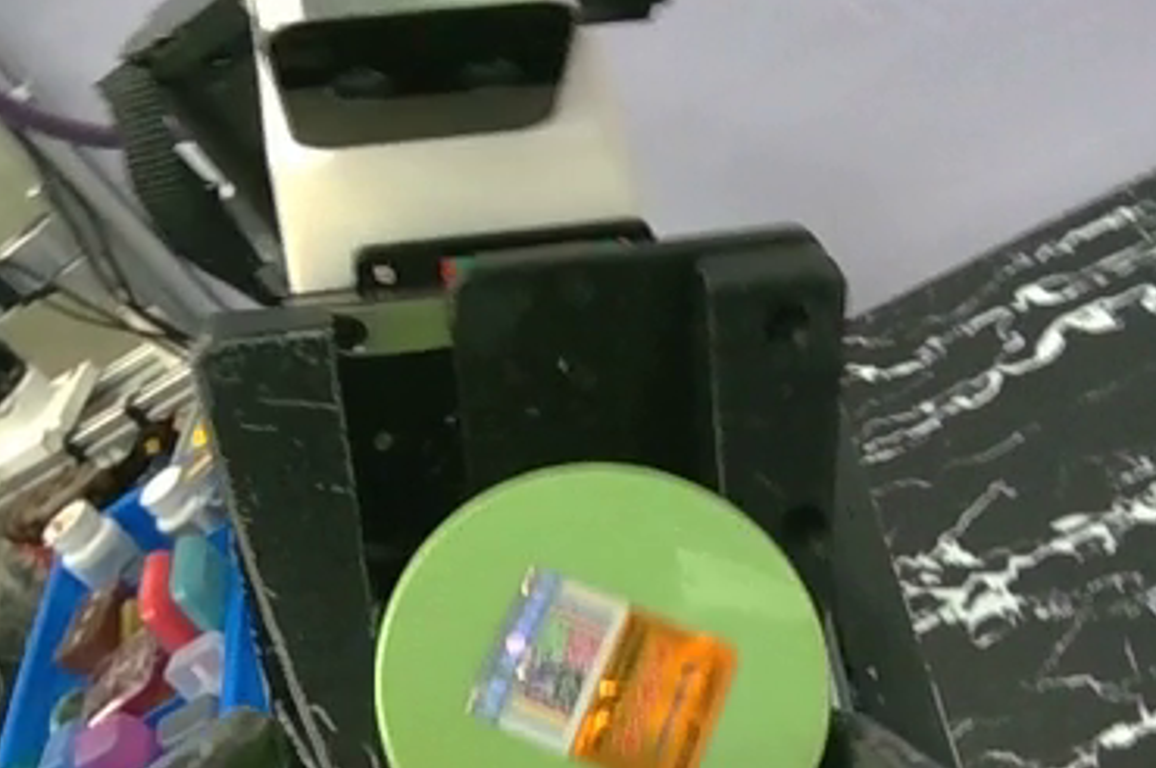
Question: How much does the sticker at (617, 688) measure along its longest side?
Answer: ~2.4 cm.

Question: will need to grip the sticker at (617, 688), how wide is it
Answer: ~1.7 cm.

Question: distance from camera to the sticker at (617, 688)?
Answer: ~12.7 cm.

